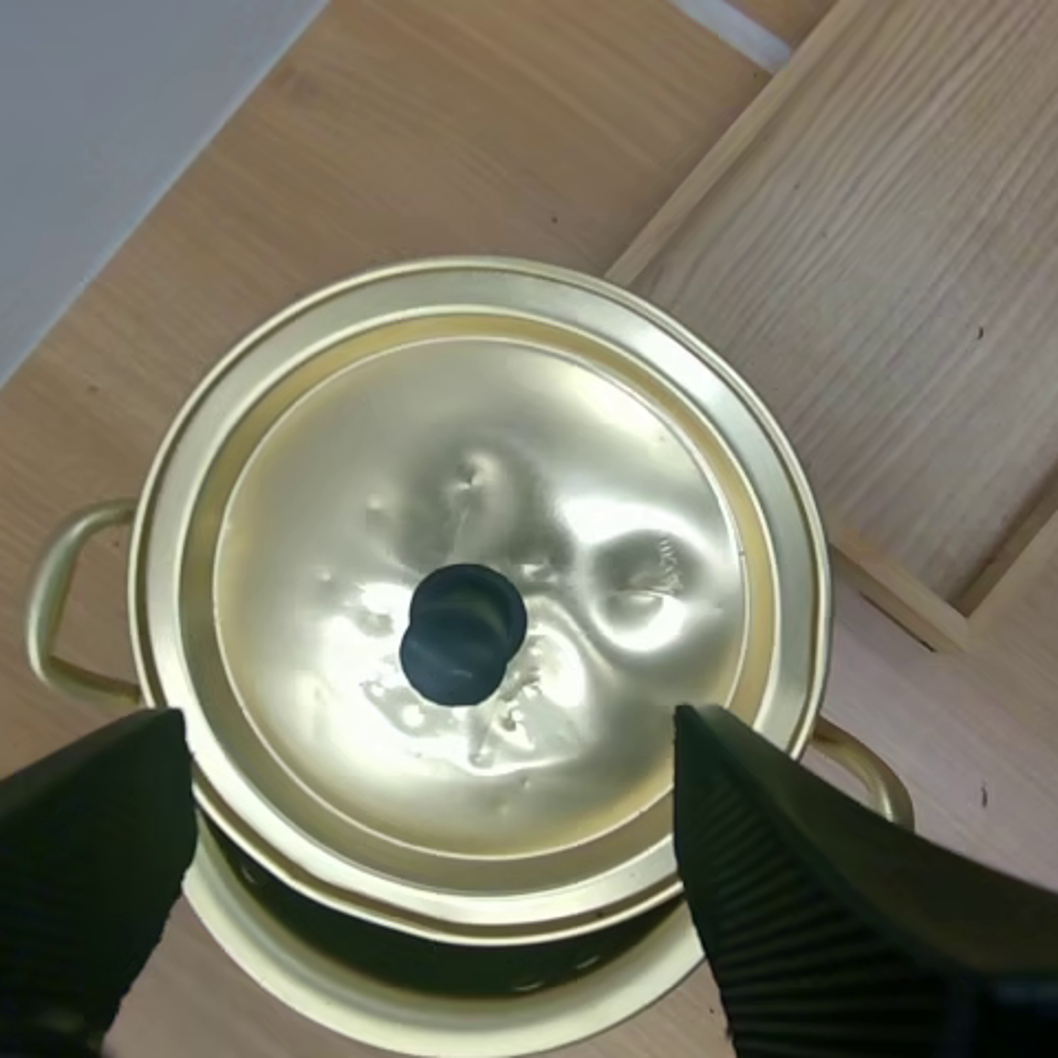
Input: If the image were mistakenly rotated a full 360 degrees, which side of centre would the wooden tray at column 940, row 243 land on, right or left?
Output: Right.
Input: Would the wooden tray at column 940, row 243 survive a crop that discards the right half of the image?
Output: No.
